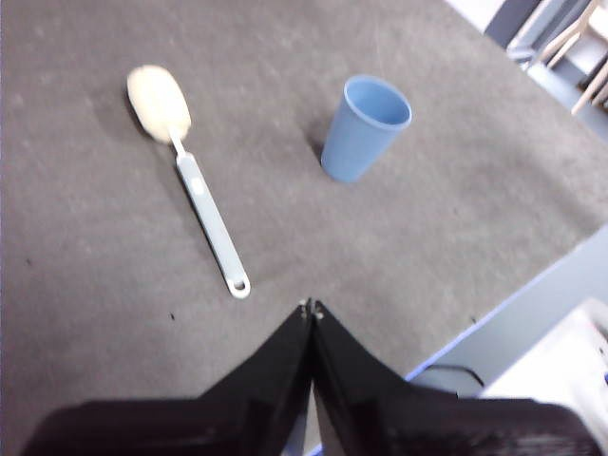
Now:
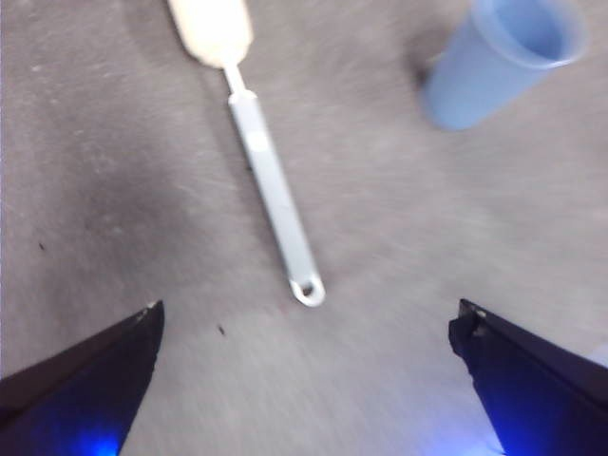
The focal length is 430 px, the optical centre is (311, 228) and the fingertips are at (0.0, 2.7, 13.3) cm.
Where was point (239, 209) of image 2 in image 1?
[185, 234]
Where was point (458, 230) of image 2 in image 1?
[350, 246]
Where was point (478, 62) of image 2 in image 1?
[351, 128]
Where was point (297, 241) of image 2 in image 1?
[230, 253]
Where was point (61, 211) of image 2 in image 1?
[44, 238]
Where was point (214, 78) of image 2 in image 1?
[163, 149]
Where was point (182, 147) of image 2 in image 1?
[140, 194]
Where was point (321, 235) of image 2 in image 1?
[248, 251]
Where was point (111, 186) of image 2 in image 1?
[84, 220]
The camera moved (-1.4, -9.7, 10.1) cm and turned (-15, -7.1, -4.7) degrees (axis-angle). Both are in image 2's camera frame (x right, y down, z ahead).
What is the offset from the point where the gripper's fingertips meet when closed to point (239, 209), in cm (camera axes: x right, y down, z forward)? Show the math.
In image 1: (185, 234)
Lens distortion: small
Without the rotation = (185, 234) rotated by (15, 7.1, 4.7) degrees = (243, 112)
Shift in y = 112 − 209 = -97 px
Pixels from centre = 112 − 228 = -116 px
Depth = (focal length × move down − pixels from centre × move ahead) ÷ shift = (430 × (-9.7) − (-116) × 10.1) ÷ (-97) = (-4171 − (-1171.6)) ÷ (-97) = -2999.4 ÷ (-97) = 30.9 cm
Right of the camera = (x − centre x) × depth ÷ focal length = (239 − 311) × 30.9 ÷ 430 = -5.2 cm
Down from the camera = (y − centre y) × depth ÷ focal length = (209 − 228) × 30.9 ÷ 430 = -1.4 cm
Offset = (right, down, depth) − fingertips = (-5.2, -1.4, 30.9) − (0.0, 2.7, 13.3) = (-5.2, -4.1, 17.6) cm
Between the fingers? no
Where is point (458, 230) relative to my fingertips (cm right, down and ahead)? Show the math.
In image 1: (350, 246)
Lens distortion: small
Without the rotation = (350, 246) rotated by (15, 7.1, 4.7) degrees = (409, 137)
Shift in y = 137 − 230 = -93 px
Pixels from centre = 137 − 228 = -91 px
Depth = (focal length × move down − pixels from centre × move ahead) ÷ shift = (430 × (-9.7) − (-91) × 10.1) ÷ (-93) = (-4171 − (-919.1)) ÷ (-93) = -3251.9 ÷ (-93) = 35.0 cm
Right of the camera = (x − centre x) × depth ÷ focal length = (458 − 311) × 35.0 ÷ 430 = 12.0 cm
Down from the camera = (y − centre y) × depth ÷ focal length = (230 − 228) × 35.0 ÷ 430 = 0.2 cm
Offset = (right, down, depth) − fingertips = (12.0, 0.2, 35.0) − (0.0, 2.7, 13.3) = (12.0, -2.5, 21.7) cm
Between the fingers? no
